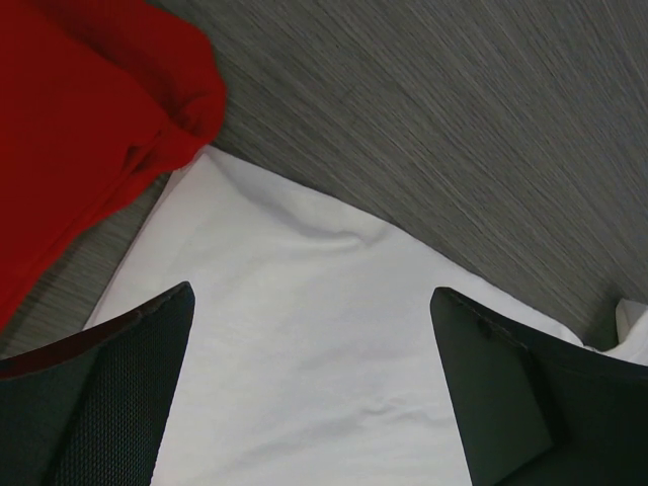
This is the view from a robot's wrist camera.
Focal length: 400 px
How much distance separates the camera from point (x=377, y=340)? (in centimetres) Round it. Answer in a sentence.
In this image, the depth of point (x=377, y=340) is roughly 29 centimetres.
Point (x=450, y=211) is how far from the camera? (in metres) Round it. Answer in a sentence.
Measured from the camera, point (x=450, y=211) is 0.28 metres away.
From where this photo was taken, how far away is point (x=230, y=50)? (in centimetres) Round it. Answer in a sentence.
Looking through the camera, point (x=230, y=50) is about 20 centimetres away.
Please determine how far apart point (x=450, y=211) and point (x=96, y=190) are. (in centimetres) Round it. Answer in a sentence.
As the crow flies, point (x=450, y=211) to point (x=96, y=190) is 21 centimetres.
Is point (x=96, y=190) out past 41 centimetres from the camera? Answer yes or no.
No
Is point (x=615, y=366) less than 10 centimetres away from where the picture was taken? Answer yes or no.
Yes
